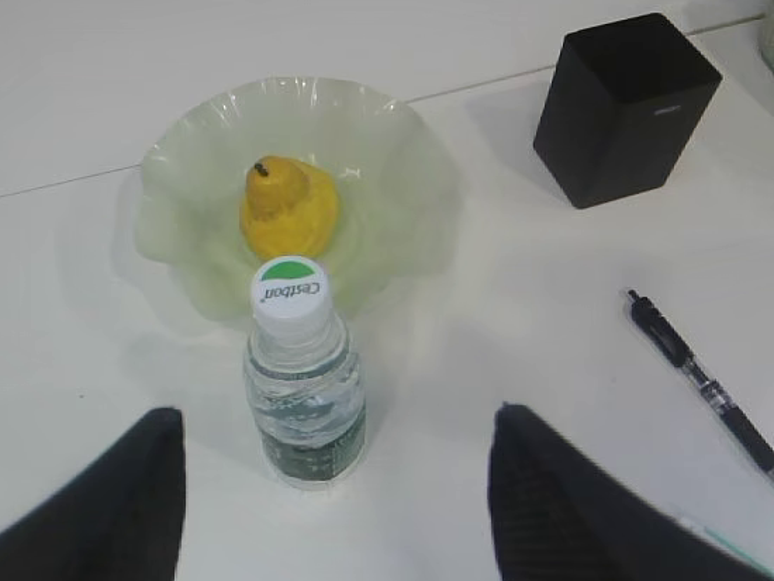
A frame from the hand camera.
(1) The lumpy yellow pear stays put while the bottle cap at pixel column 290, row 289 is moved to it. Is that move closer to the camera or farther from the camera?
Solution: Farther
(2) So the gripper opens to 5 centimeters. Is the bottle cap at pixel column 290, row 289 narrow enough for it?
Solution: Yes
